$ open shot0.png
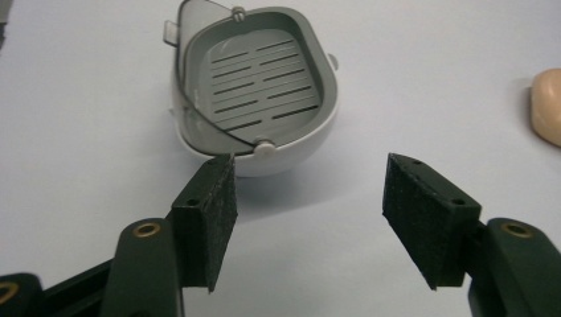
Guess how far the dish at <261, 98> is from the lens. ~168mm
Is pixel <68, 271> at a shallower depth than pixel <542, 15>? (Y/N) Y
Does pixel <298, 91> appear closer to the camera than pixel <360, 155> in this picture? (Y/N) Y
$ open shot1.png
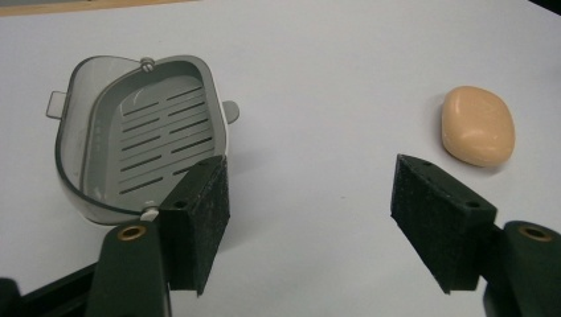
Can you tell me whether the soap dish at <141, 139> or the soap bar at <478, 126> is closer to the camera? the soap dish
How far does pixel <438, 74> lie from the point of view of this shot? ~315mm
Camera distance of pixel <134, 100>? ~204mm
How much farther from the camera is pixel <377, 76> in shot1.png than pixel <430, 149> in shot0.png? 99mm
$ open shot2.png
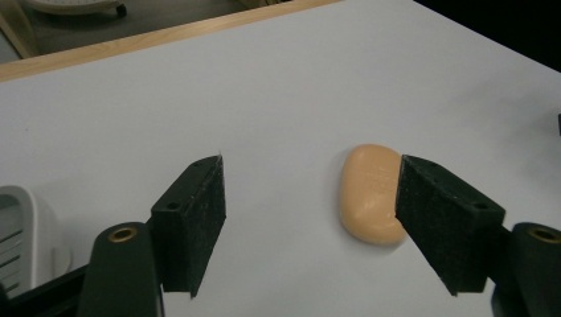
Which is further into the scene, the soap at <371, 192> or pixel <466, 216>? the soap at <371, 192>
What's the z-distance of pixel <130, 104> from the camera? ~296mm
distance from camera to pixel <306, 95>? ~324mm
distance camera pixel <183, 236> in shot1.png ~69mm
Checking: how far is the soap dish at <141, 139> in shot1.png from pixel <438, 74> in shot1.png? ~305mm
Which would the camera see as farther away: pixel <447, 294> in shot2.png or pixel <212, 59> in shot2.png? pixel <212, 59> in shot2.png
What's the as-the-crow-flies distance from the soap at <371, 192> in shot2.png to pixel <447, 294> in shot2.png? ~86mm
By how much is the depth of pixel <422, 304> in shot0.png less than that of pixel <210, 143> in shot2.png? 132mm
